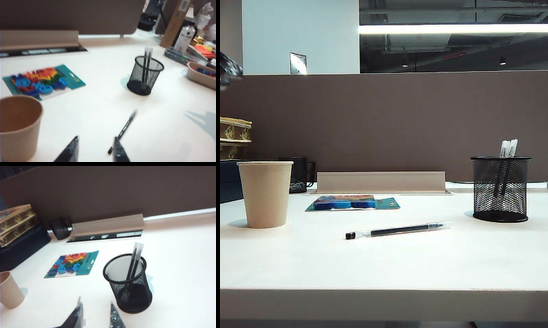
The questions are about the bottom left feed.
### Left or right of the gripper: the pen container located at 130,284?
right

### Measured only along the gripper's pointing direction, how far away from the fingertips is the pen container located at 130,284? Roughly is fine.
roughly 14 centimeters

